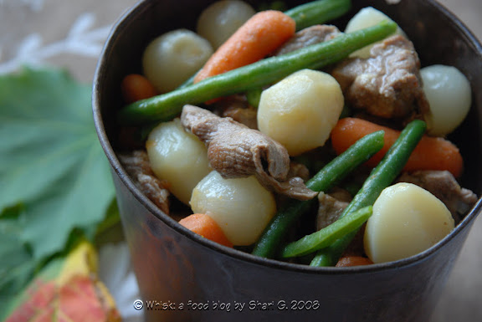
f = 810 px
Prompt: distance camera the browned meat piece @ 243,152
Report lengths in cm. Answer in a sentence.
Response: The distance from the camera to the browned meat piece @ 243,152 is 24.8 centimeters.

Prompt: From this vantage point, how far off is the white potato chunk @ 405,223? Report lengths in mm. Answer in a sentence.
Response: In this image, the depth of the white potato chunk @ 405,223 is roughly 250 millimeters.

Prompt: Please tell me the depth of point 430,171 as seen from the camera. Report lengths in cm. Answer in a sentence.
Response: Looking through the camera, point 430,171 is about 27.5 centimeters away.

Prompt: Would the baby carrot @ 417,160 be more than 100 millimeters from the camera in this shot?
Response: Yes.

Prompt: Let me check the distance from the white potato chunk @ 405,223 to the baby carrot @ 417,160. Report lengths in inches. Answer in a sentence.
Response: As the crow flies, the white potato chunk @ 405,223 to the baby carrot @ 417,160 is 1.5 inches.

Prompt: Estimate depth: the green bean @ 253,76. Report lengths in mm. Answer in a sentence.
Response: The green bean @ 253,76 appears at a camera distance of 278 millimeters.

